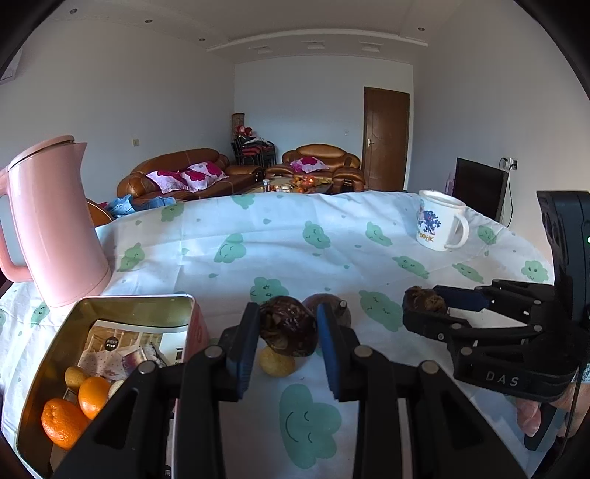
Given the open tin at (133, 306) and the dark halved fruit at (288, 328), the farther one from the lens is the open tin.
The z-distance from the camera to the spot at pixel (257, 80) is three hundred fifty-five centimetres.
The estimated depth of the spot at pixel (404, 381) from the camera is six centimetres.
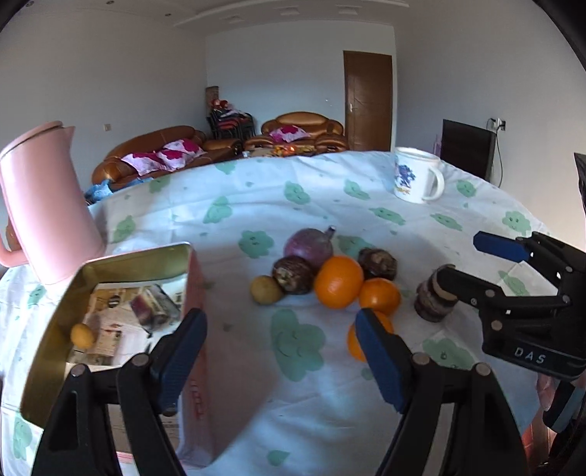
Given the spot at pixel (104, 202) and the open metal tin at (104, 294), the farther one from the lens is the spot at pixel (104, 202).
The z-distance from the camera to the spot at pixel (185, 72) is three hundred three centimetres.
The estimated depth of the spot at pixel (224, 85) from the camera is three hundred seventy-three centimetres.
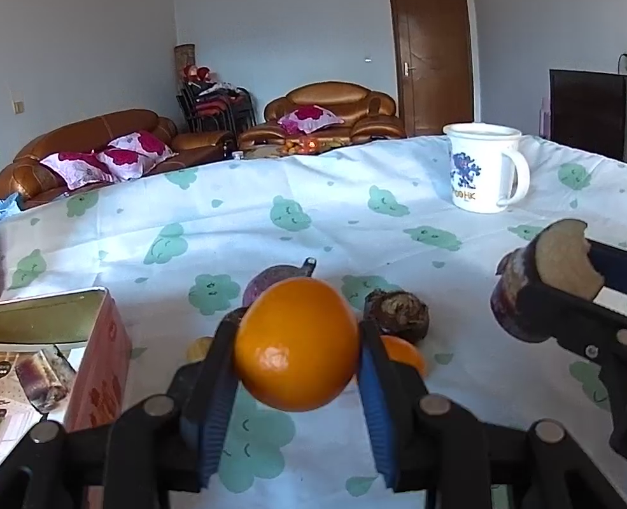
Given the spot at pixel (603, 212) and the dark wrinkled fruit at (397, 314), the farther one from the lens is the spot at pixel (603, 212).
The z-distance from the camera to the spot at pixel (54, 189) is two hundred three centimetres.
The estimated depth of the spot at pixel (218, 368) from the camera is nine centimetres.
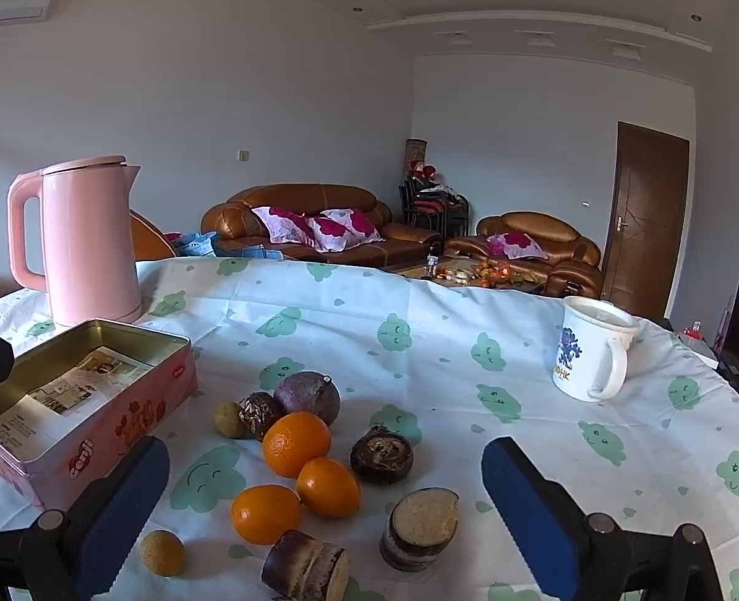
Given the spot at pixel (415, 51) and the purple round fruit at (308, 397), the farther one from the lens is the spot at pixel (415, 51).
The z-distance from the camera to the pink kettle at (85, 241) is thirty-seven centimetres.
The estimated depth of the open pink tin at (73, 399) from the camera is twenty-six centimetres.
